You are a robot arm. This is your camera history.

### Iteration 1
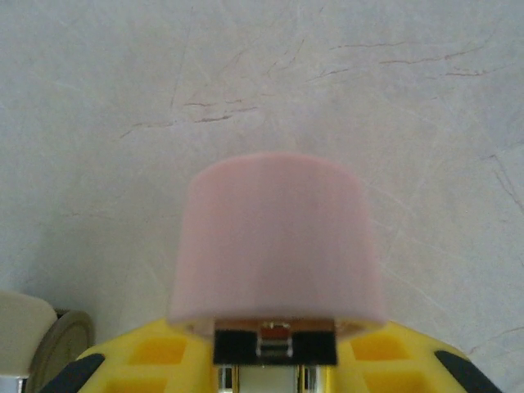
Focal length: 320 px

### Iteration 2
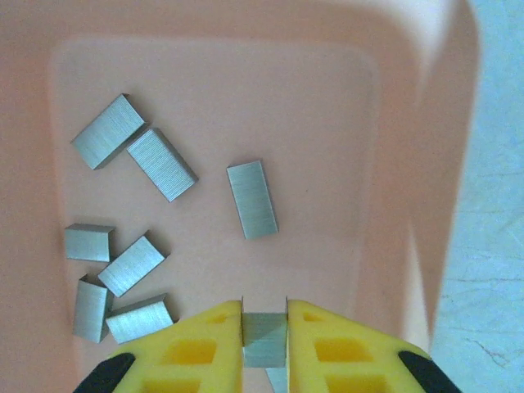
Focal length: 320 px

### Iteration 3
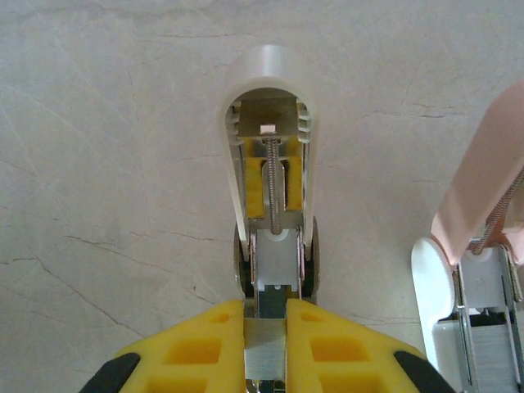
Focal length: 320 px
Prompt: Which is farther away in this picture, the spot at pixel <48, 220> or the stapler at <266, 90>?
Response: the spot at pixel <48, 220>

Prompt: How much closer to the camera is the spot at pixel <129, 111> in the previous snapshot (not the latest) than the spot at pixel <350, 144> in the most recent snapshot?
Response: 2.1 centimetres

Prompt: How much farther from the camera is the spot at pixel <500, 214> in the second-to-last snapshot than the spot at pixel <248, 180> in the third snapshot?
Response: 2.8 centimetres

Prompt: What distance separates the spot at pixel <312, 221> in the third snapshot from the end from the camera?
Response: about 6.4 centimetres

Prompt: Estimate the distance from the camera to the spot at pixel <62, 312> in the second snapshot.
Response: about 12.9 centimetres

